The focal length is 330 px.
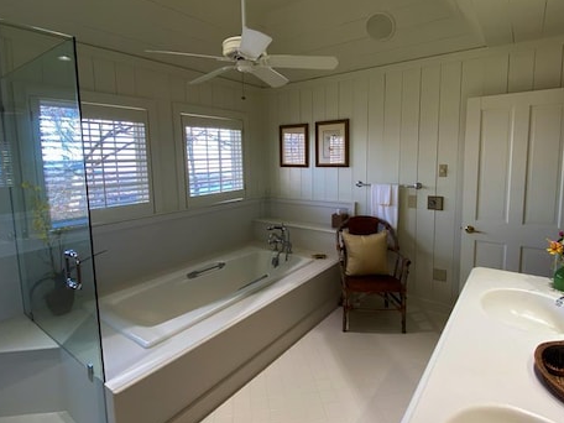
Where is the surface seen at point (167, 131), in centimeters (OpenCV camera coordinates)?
(-109, -78, 311)

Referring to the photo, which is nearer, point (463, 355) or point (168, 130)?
point (463, 355)

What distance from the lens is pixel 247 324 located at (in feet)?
7.59

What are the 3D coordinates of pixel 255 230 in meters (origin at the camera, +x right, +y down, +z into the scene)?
(-0.33, 0.23, 4.15)

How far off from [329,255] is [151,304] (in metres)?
1.75

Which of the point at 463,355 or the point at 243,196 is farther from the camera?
the point at 243,196

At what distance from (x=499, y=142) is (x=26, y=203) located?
349 cm

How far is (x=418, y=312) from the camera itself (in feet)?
10.3

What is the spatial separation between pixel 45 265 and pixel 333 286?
2.36 meters

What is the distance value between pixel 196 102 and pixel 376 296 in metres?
2.75

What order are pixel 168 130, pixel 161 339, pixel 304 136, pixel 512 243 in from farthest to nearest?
pixel 304 136 > pixel 168 130 > pixel 512 243 > pixel 161 339

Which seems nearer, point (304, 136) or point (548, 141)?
point (548, 141)

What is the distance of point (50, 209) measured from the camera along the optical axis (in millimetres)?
2220

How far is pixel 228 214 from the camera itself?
12.5 feet

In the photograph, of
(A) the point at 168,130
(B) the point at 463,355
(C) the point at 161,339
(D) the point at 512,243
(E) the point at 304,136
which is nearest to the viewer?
(B) the point at 463,355

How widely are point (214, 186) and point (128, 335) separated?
6.13 ft

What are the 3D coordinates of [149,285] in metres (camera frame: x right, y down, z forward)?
(-1.12, 0.61, 2.84)

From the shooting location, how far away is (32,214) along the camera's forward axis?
2.24 m

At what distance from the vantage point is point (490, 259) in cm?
270

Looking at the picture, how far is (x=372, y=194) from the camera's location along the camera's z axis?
10.9 feet

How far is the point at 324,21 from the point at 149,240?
251cm

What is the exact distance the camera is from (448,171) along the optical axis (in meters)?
2.91

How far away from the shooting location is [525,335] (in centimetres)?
126
